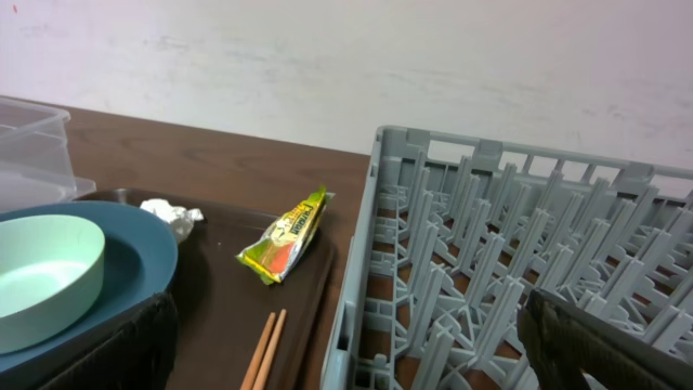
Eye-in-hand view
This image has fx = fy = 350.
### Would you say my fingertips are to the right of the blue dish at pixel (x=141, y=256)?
yep

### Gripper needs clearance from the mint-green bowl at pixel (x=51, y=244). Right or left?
right

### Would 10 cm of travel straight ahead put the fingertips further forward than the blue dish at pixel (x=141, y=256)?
nope

